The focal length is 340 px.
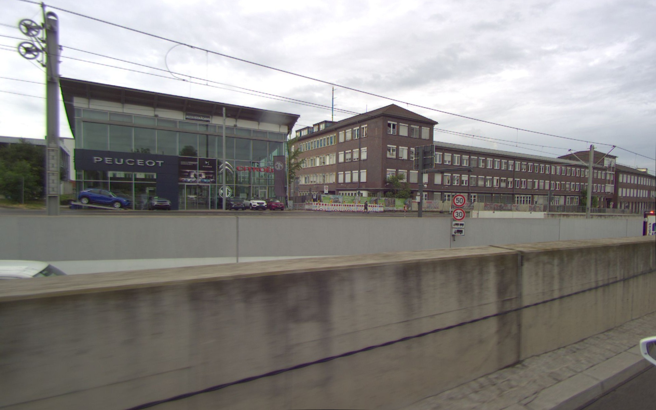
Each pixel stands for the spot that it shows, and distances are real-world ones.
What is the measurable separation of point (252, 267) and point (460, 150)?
64676 mm

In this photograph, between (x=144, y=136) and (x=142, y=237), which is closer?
(x=142, y=237)

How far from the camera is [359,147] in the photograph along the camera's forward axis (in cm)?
6077

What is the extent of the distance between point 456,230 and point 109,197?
30.8 m

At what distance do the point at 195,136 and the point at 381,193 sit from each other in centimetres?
2828

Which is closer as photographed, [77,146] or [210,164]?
[77,146]

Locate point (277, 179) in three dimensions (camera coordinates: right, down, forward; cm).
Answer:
(-650, -330, 4144)

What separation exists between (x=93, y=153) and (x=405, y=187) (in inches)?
1648

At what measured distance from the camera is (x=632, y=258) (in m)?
4.37

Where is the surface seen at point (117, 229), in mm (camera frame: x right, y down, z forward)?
(-5941, 597, 9354)

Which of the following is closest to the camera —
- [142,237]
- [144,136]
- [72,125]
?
[142,237]

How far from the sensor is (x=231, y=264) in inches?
435

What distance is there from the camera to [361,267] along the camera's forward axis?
1376 cm

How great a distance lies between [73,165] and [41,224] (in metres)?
31.5

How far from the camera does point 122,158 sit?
3584 centimetres

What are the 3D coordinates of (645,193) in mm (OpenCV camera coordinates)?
(13898, -587, 14831)

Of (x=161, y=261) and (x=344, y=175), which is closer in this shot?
(x=161, y=261)

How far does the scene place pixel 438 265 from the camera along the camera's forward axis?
1611 centimetres

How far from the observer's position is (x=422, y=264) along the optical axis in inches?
613

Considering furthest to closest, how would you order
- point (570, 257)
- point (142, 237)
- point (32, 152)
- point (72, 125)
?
point (72, 125), point (32, 152), point (142, 237), point (570, 257)

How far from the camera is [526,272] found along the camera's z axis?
10.1 feet

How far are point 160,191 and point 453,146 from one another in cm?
5240

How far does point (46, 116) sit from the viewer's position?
11841 millimetres
